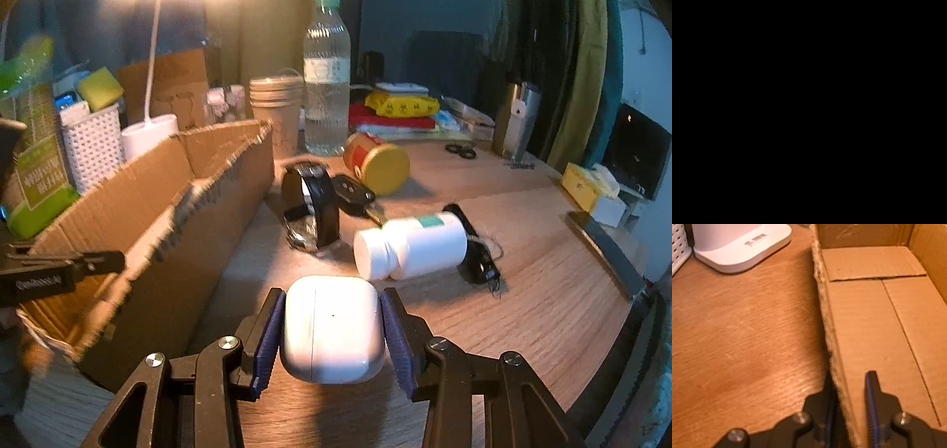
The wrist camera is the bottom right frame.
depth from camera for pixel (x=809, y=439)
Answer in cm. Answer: About 7.4 cm.
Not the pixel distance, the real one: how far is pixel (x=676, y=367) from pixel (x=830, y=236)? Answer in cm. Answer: Close to 18.7 cm.
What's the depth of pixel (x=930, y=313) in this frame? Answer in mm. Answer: Estimated at 160 mm.
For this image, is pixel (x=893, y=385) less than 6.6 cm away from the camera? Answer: No
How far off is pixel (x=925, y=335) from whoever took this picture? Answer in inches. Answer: Maybe 5.8 in.
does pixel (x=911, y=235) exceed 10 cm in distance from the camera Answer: Yes
